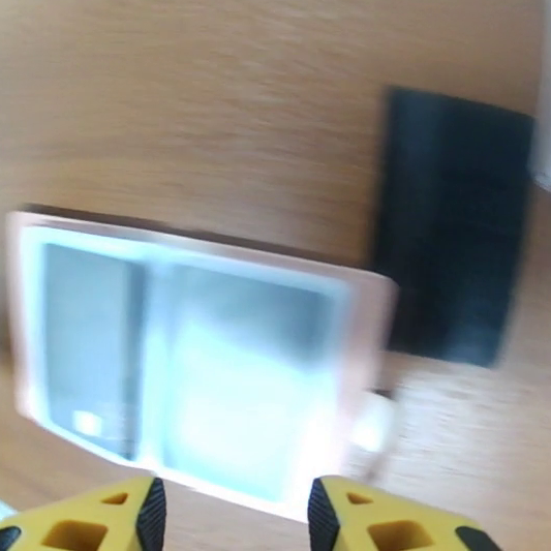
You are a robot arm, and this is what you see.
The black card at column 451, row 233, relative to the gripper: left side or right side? right
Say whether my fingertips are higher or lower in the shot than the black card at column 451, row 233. lower
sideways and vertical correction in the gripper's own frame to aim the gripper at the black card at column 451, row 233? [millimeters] right by 61, up by 37
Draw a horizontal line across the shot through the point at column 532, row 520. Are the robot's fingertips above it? yes
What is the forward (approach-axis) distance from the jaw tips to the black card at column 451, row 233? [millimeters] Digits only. 59
